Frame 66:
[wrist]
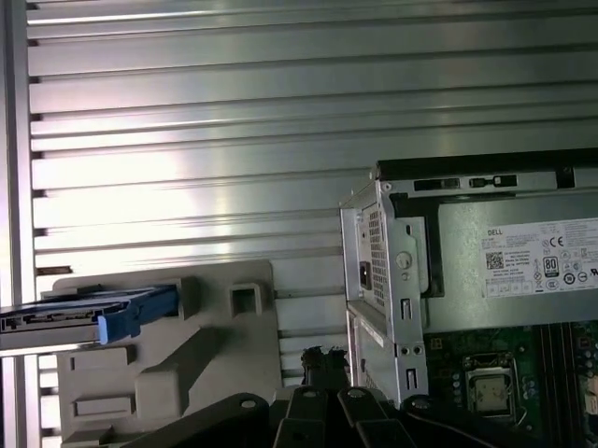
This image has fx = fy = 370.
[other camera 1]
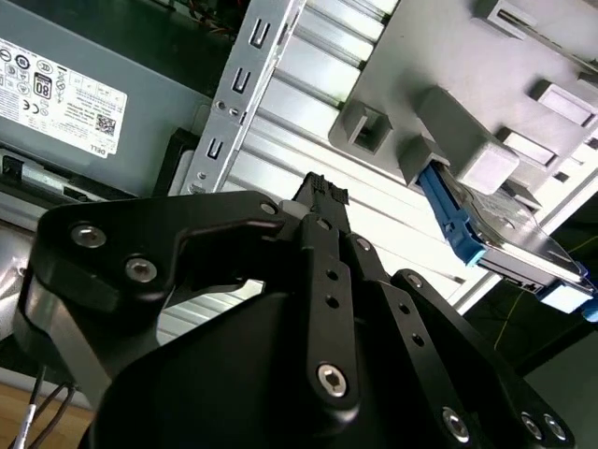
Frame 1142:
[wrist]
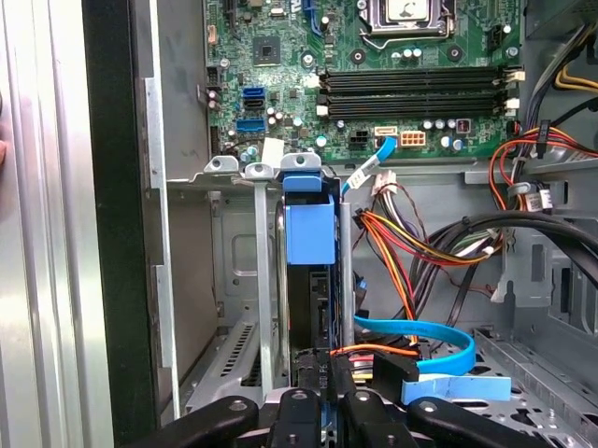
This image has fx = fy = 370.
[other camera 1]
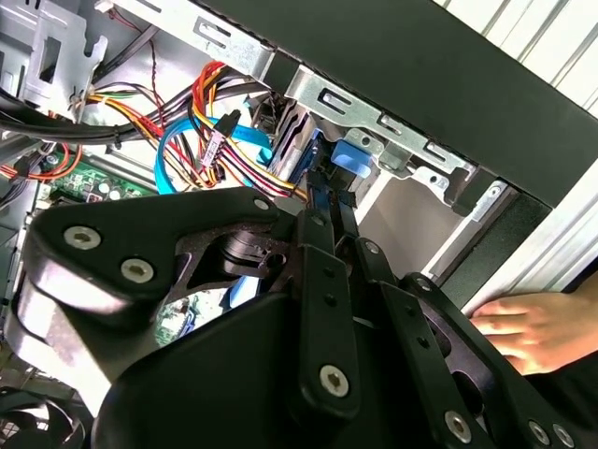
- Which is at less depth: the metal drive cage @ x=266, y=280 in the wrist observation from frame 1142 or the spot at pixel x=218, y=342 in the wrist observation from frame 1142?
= metal drive cage @ x=266, y=280 in the wrist observation from frame 1142
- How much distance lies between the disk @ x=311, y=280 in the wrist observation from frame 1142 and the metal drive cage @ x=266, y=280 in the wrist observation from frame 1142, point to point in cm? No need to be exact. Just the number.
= 2
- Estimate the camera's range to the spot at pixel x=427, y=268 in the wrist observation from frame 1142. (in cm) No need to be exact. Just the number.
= 26
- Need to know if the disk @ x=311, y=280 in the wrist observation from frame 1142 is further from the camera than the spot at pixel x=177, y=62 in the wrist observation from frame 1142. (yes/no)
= no
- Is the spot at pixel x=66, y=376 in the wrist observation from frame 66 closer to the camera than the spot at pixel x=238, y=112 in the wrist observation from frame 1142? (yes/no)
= no
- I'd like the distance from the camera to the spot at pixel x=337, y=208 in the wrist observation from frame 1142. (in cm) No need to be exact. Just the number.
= 17
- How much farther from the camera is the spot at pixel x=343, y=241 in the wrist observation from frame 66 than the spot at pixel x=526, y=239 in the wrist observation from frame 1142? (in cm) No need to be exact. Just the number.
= 11
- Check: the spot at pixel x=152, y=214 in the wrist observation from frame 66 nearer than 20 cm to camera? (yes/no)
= no
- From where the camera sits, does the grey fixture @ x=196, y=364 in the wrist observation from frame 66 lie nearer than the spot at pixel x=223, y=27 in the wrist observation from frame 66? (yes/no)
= yes
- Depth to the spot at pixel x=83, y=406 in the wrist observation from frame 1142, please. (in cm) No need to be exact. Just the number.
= 34
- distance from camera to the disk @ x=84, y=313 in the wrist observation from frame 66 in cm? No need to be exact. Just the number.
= 22
